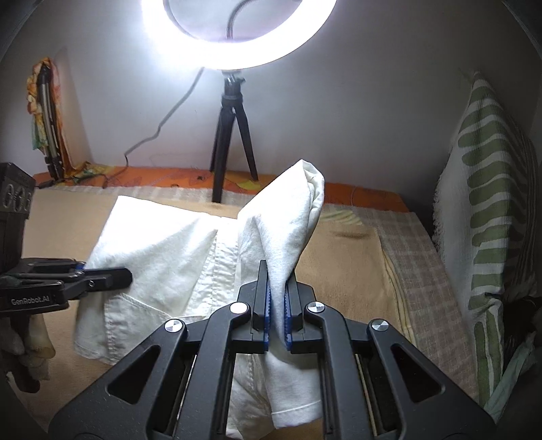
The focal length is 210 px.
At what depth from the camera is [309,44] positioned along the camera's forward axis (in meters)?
0.253

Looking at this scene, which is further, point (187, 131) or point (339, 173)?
point (339, 173)

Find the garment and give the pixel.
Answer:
(169, 250)

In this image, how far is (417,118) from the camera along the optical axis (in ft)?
1.076

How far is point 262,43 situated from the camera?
18.4cm

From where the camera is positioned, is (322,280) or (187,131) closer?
(322,280)

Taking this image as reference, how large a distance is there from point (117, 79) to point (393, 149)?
23.14 inches

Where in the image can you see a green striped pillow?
[491, 203]

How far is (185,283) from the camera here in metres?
0.158

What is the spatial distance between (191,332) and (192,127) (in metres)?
0.367

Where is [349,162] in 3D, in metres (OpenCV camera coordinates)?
(0.163, -0.110, 0.413)

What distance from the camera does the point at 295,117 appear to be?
0.349 metres

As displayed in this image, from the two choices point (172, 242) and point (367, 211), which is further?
point (367, 211)

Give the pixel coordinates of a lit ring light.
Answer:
(237, 41)

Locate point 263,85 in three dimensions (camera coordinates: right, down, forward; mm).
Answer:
(-15, -216, 305)

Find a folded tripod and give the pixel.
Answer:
[47, 118]

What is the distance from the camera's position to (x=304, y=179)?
0.138 metres

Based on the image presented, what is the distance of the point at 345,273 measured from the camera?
0.892 feet

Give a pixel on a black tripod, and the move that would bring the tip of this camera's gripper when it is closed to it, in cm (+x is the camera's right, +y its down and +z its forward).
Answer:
[224, 135], offset (-7.1, -15.2, 15.7)

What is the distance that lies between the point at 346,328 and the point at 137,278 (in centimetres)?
15.9

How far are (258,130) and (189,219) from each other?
248 mm

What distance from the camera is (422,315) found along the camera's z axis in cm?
22.9
